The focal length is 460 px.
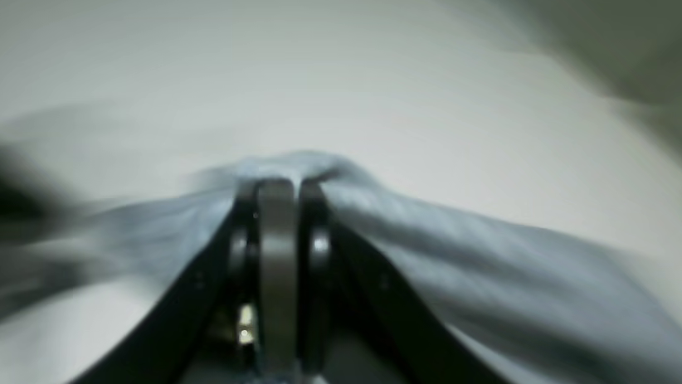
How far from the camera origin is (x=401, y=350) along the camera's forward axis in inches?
2.55

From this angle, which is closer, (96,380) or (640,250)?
(96,380)

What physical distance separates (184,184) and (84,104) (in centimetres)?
10.1

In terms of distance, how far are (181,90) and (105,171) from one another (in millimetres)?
90

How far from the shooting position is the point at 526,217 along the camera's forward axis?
0.390 m

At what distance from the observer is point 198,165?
334 mm

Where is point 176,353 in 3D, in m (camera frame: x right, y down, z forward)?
(-0.024, 0.023, 0.062)

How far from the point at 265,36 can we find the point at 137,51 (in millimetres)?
109

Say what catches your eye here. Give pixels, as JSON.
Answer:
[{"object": "t-shirt", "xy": [501, 264]}]

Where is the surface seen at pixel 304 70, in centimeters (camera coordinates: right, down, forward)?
(-3.3, -10.4, 40.1)

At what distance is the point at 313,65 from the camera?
40.6 cm

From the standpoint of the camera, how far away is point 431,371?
62mm

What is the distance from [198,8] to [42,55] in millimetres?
134

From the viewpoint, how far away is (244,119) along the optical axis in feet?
1.190

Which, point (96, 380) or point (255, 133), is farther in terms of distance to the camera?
point (255, 133)

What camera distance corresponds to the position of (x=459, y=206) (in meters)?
0.377

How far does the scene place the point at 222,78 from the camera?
37.5 cm
